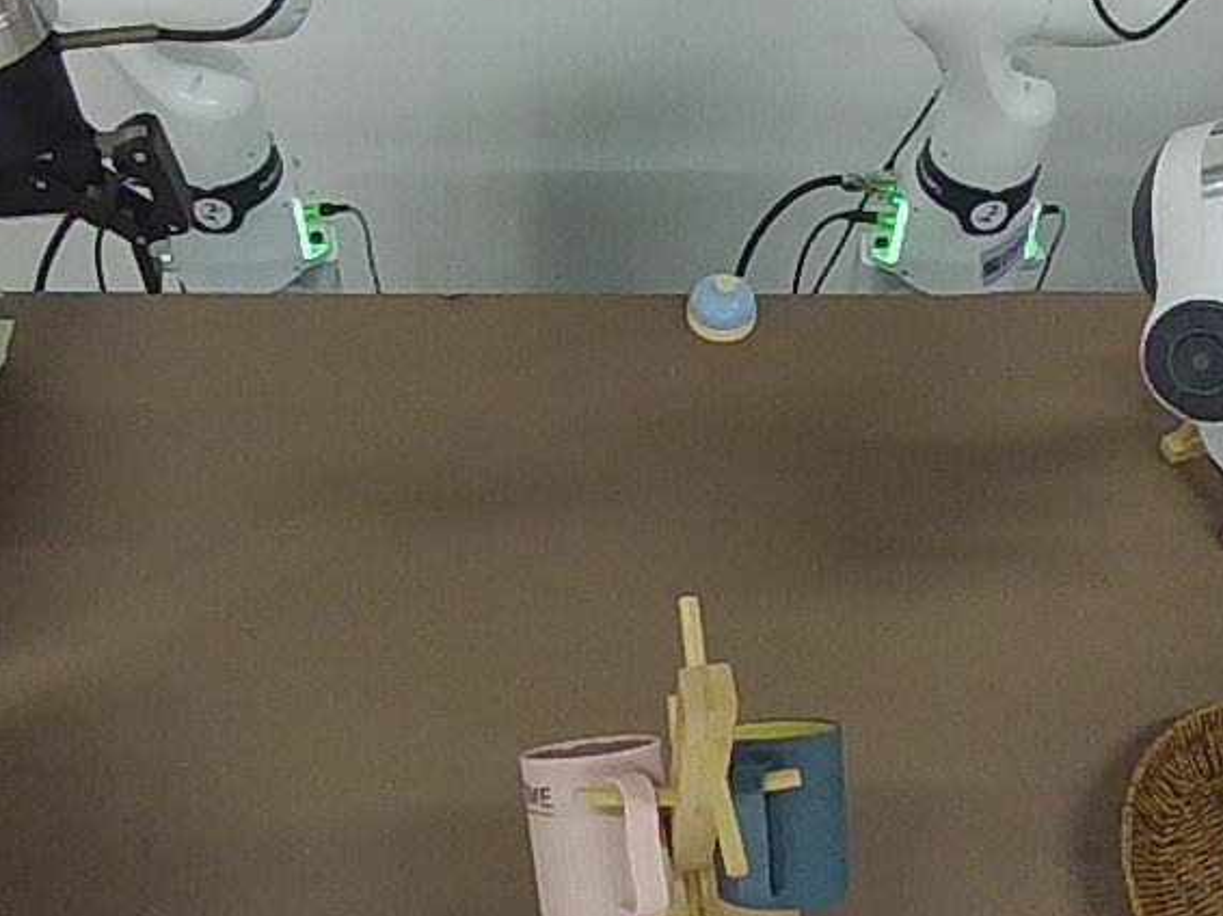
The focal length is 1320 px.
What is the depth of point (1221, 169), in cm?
74.4
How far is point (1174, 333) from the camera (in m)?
0.745
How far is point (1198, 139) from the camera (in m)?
0.765
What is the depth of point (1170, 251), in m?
0.762
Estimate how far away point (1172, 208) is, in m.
0.763
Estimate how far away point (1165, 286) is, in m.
0.758
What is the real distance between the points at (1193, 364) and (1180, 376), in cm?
1.1
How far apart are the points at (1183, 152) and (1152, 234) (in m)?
0.048
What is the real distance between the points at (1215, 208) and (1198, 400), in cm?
10.8
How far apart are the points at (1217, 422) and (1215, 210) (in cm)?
11.9
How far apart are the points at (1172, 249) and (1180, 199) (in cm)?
2.9
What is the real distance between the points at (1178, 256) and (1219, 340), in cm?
5.9
